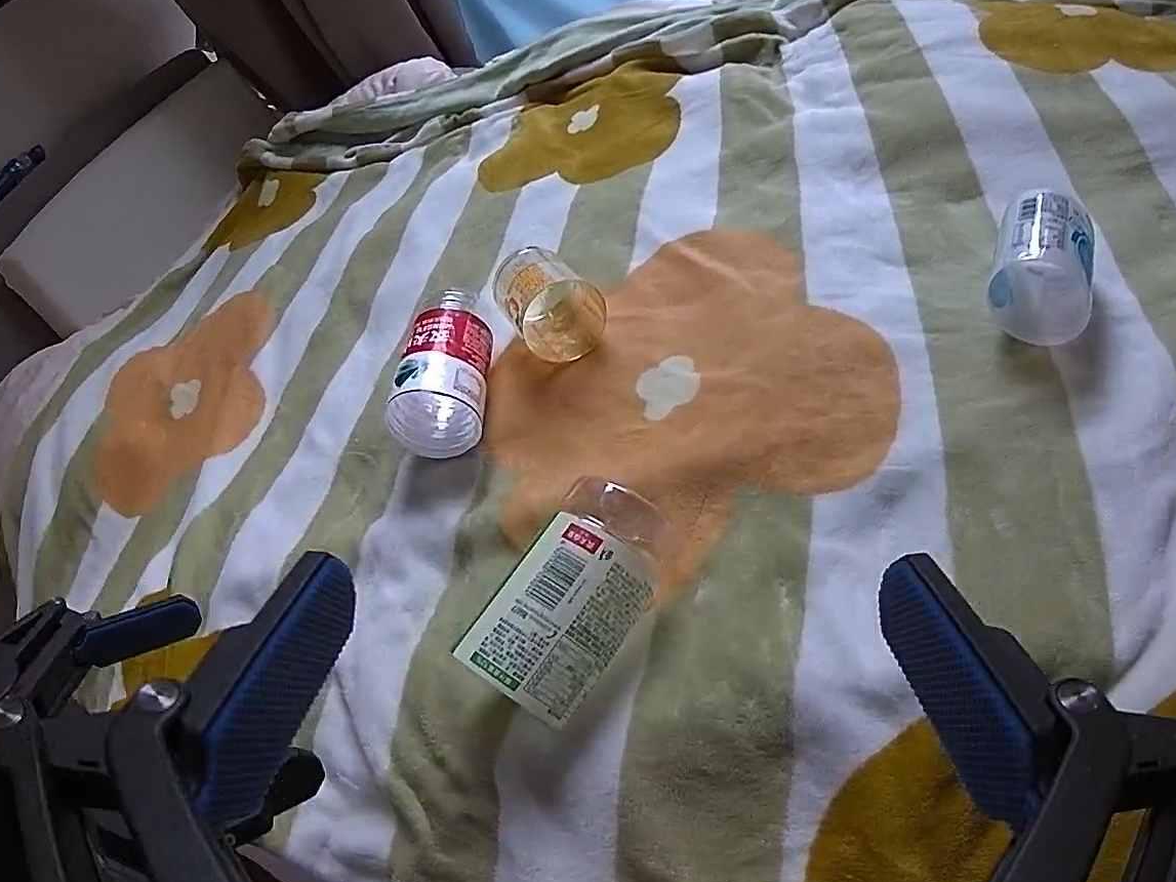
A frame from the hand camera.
[request] Keeping the camera still, which direction would the blue-label cup at pixel (1043, 283) have to move to be centred left-to-right in the image? Answer left or right.
[reply] Left.
[request] In camera depth, does carrying the red-label cup at pixel (441, 370) to the blue-label cup at pixel (1043, 283) take it farther from the lens or closer to the lens?
[reply] Closer.
[request] To place the blue-label cup at pixel (1043, 283) at the red-label cup at pixel (441, 370), which direction across the image would it travel, left or right?
[reply] Left.
[request] What horizontal direction, left or right, takes the blue-label cup at pixel (1043, 283) to the orange-tinted cup at pixel (549, 304) in this picture?
[reply] Left.
